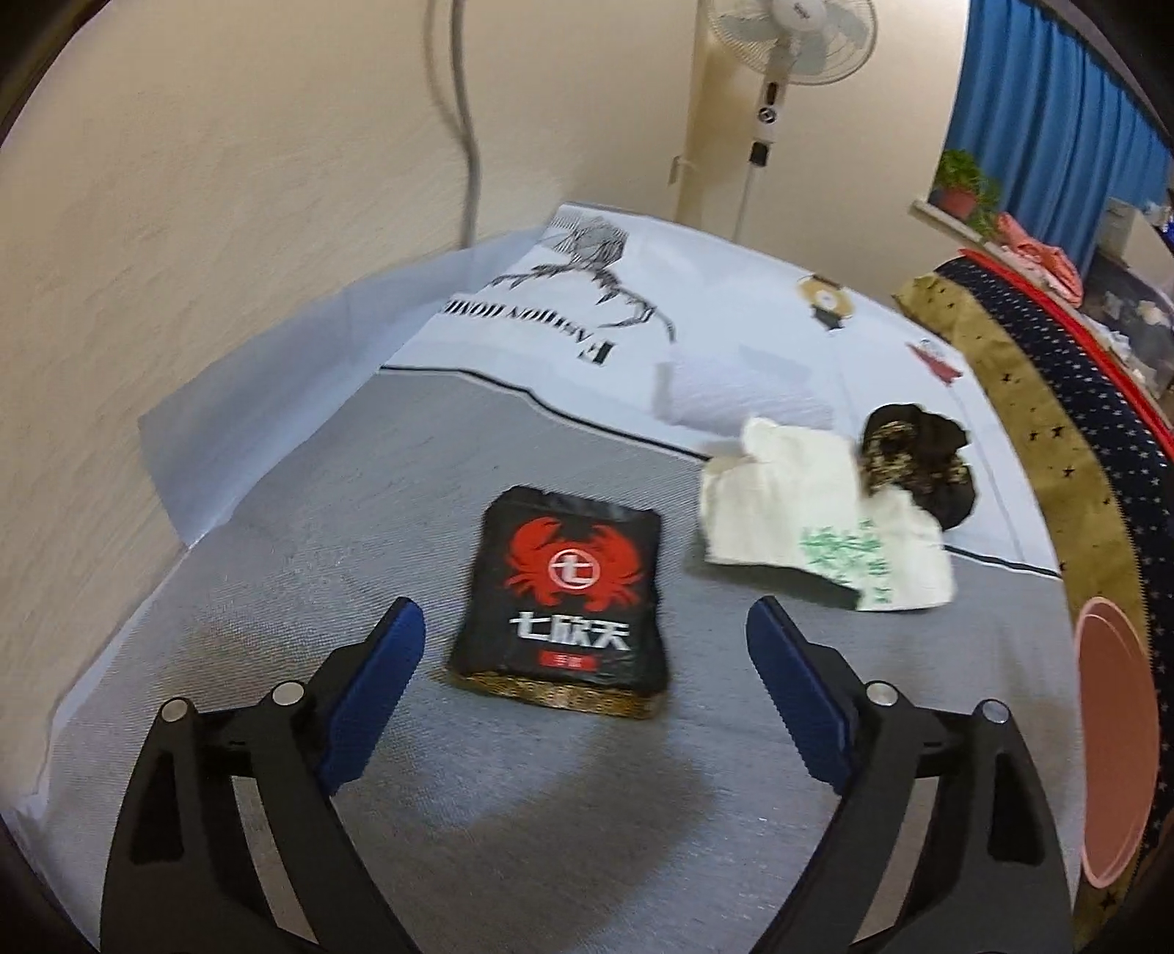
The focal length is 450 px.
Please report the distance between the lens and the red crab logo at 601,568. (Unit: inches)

Around 6.2 in.

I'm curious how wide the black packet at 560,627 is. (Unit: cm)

Around 6.4 cm.

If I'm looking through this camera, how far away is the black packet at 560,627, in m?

Around 0.137 m.

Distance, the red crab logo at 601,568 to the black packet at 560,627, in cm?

Around 2.9 cm.

